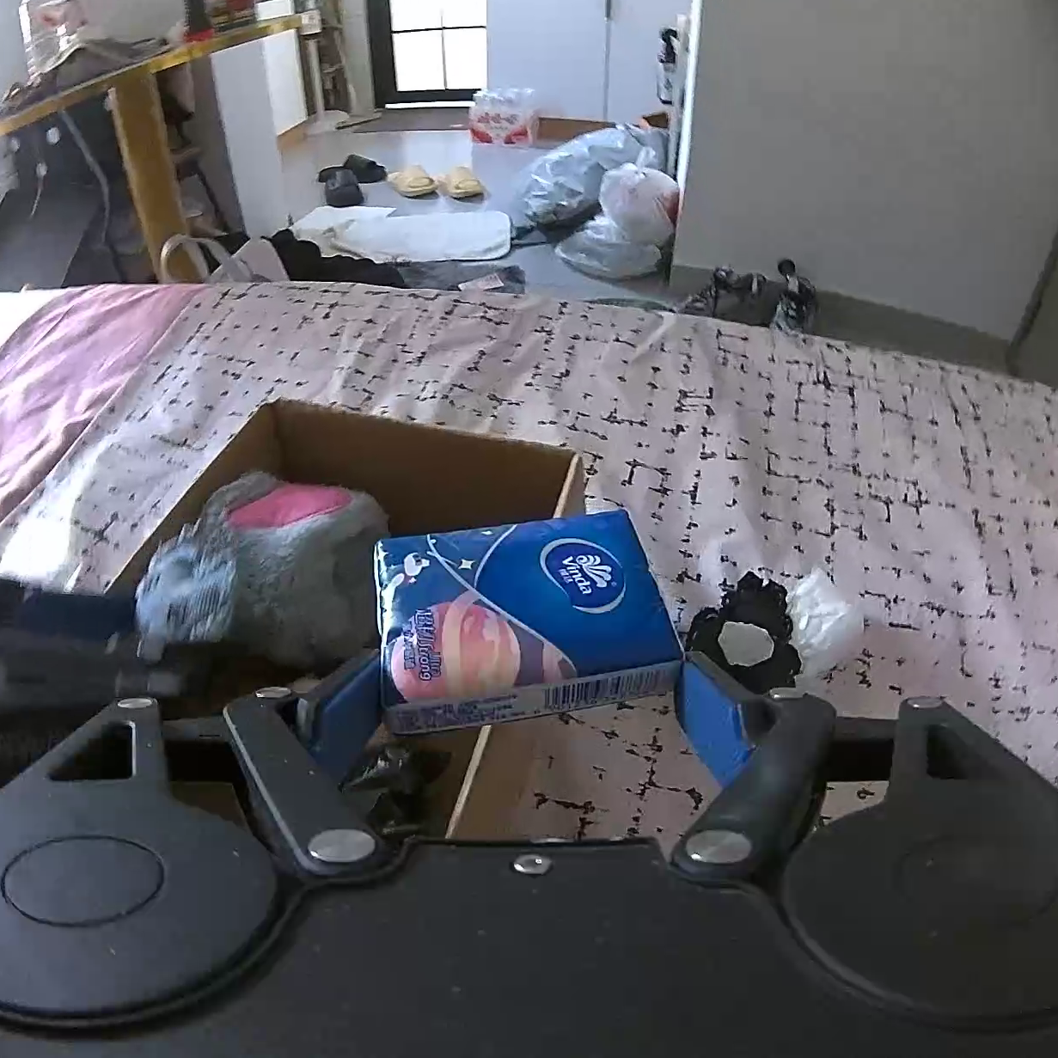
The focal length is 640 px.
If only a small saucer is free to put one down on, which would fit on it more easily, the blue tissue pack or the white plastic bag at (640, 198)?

The blue tissue pack

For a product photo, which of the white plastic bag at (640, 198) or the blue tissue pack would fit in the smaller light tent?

The blue tissue pack

